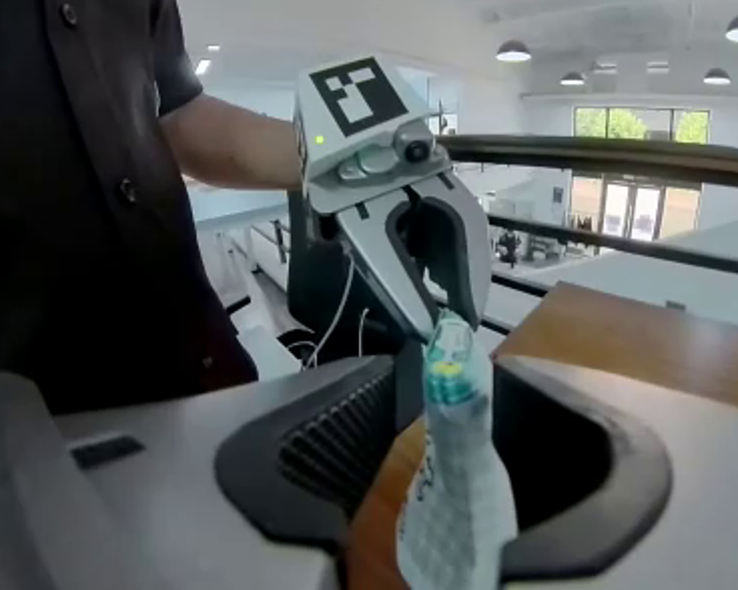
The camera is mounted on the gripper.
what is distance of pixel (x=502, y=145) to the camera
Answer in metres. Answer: 0.633 metres
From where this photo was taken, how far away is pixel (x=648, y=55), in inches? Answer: 107.3 inches
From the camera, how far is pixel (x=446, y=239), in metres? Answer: 0.204 metres
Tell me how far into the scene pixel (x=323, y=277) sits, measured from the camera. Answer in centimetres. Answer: 90.5 centimetres
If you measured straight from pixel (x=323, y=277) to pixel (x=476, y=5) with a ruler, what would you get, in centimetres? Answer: 562.9 centimetres
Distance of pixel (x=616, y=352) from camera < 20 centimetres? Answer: no
